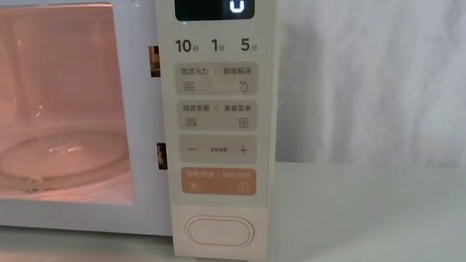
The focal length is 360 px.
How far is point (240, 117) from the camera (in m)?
0.259
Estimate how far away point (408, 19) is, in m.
0.518
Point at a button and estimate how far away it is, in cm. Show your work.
Position in the image: (206, 229)
Opposite edges: (185, 231), (253, 231)
Size in pixels = 253 - 185 = 68 px
Real size ≈ 5.7 cm
Distance = focal length * real size / size in pixels = 360 * 5.7 / 68 = 30.2 cm
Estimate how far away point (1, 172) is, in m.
0.402
